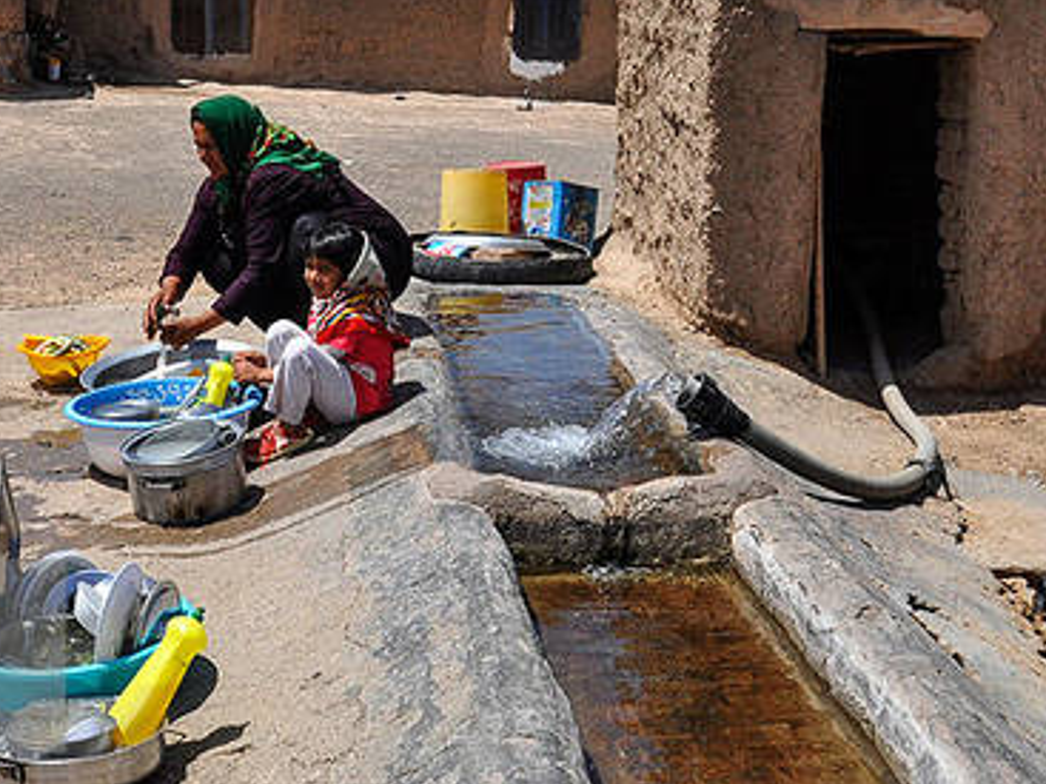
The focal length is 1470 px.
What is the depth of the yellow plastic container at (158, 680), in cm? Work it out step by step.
Opposite edges: (202, 619), (118, 746)
Real size ≈ 37.6 cm
Size in pixels = sqrt((202 - 118)^2 + (746 - 619)^2) = 152 px
Depth = focal length * real size / size in pixels = 1470 * 37.6 / 152 = 363.6 cm
